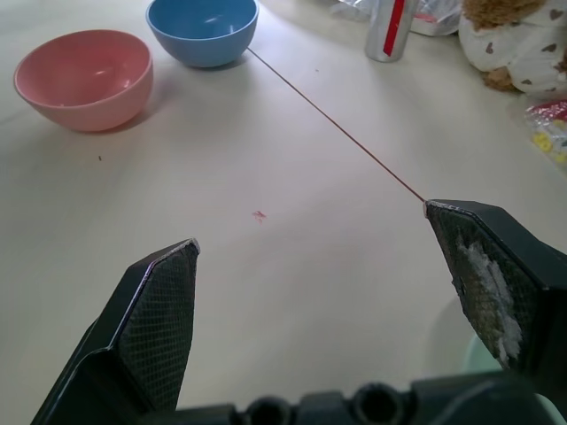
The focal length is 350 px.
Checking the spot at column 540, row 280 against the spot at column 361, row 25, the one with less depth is the spot at column 540, row 280.
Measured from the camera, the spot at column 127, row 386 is 6 cm away.
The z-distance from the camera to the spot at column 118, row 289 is 7 cm.
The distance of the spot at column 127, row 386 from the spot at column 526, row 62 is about 46 cm.
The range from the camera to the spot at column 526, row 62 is 37 cm.
